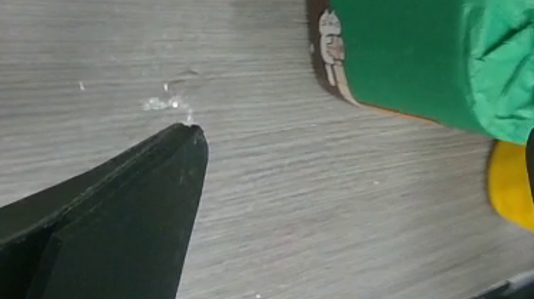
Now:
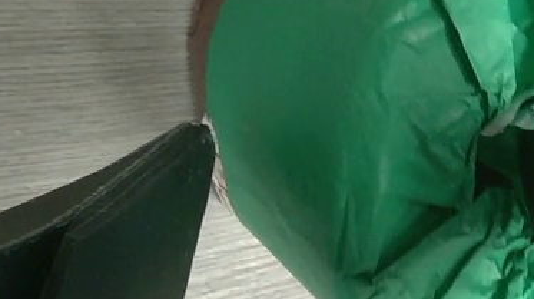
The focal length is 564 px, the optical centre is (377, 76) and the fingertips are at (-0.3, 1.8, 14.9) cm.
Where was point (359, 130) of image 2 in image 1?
out of view
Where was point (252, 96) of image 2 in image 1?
out of view
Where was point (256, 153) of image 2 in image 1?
[390, 14]
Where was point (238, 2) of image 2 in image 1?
out of view
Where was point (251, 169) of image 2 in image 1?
[382, 27]
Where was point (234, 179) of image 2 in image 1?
[358, 45]
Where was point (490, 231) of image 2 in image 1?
[533, 51]
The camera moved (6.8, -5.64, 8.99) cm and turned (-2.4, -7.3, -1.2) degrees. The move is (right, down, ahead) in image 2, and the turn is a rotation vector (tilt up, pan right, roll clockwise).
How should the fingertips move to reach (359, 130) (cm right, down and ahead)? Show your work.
In image 1: out of view, so can't triangulate
Depth by eye ≈ 11.5 cm
Right of the camera = (x − centre x) × depth / focal length = (359 − 377) × 11.5 / 564 = -0.4 cm
Down from the camera = (y − centre y) × depth / focal length = (130 − 76) × 11.5 / 564 = 1.1 cm
From the fingertips = (right, down, depth) − fingertips = (-0.4, 1.1, 11.5) − (-0.3, 1.8, 14.9) = (-0.1, -0.7, -3.4) cm
Between the fingers? no
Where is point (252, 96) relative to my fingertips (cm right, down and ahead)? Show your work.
In image 1: out of view, so can't triangulate
Depth by eye ≈ 14.9 cm
Right of the camera = (x − centre x) × depth / focal length = (252 − 377) × 14.9 / 564 = -3.3 cm
Down from the camera = (y − centre y) × depth / focal length = (96 − 76) × 14.9 / 564 = 0.5 cm
From the fingertips = (right, down, depth) − fingertips = (-3.3, 0.5, 14.9) − (-0.3, 1.8, 14.9) = (-3.0, -1.3, 0.0) cm
Between the fingers? maybe
